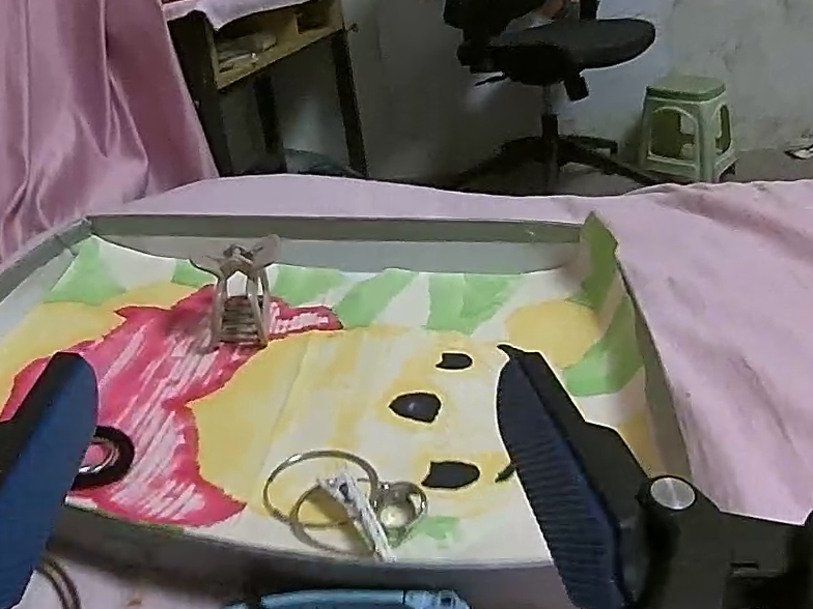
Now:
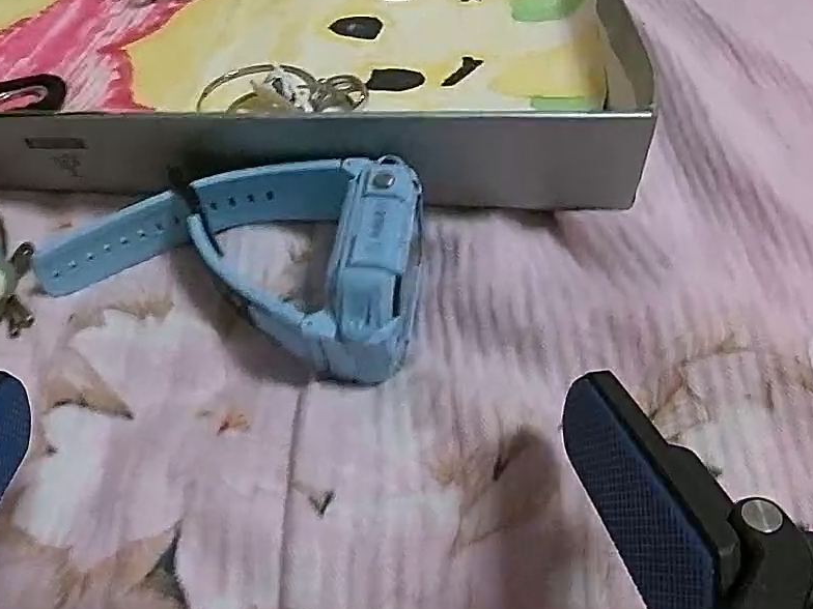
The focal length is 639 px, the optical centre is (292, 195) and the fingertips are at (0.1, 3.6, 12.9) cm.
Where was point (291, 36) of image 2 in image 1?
[353, 420]
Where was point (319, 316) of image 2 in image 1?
out of view
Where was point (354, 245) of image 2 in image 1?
out of view
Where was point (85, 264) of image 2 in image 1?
out of view
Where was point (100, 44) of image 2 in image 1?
[164, 394]
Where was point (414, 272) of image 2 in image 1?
out of view
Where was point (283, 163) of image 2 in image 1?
[350, 590]
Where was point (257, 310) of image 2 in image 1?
out of view
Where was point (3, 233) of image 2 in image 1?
[76, 601]
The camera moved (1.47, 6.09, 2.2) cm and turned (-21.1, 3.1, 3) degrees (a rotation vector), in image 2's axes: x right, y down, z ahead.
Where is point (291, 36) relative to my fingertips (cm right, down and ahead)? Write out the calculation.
In image 1: (353, 420)
Lens distortion: too large to triangulate
Depth by eye ≈ 27.0 cm
Right of the camera ≈ 0.0 cm
Down from the camera ≈ -6.9 cm
From the fingertips = (right, down, depth) − fingertips = (0.0, -6.9, 27.0) − (0.1, 3.6, 12.9) = (-0.1, -10.5, 14.1) cm
Is that point where the fingertips would close? no
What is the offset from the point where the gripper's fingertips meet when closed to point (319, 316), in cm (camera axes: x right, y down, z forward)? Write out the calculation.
In image 1: out of view, so can't triangulate
Depth by eye ≈ 14.2 cm
Right of the camera = (x − centre x) × depth ÷ focal length = (319 − 292) × 14.2 ÷ 639 = 0.6 cm
Down from the camera = (y − centre y) × depth ÷ focal length = (316 − 195) × 14.2 ÷ 639 = 2.7 cm
From the fingertips = (right, down, depth) − fingertips = (0.6, 2.7, 14.2) − (0.1, 3.6, 12.9) = (0.5, -0.9, 1.3) cm
Is that point where the fingertips would close? maybe
